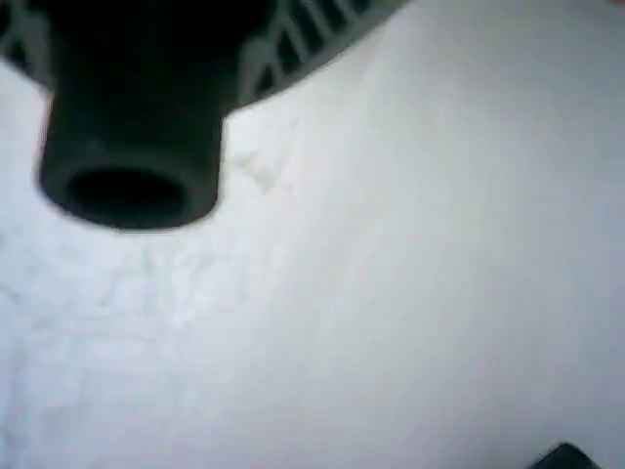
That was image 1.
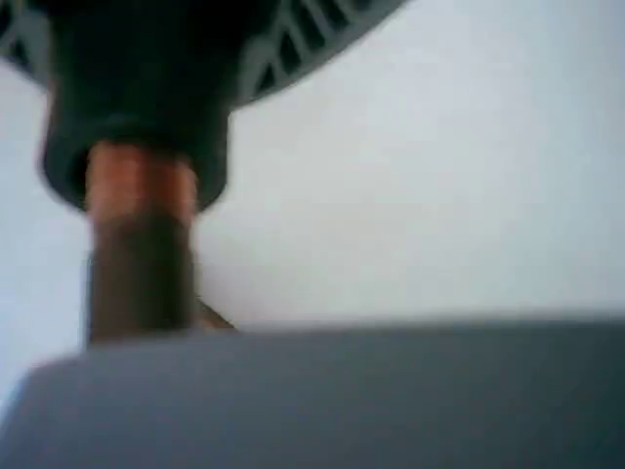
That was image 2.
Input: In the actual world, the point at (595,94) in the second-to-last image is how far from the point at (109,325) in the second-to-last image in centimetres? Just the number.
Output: 29.3
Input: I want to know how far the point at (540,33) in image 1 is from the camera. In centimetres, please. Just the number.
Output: 23.3
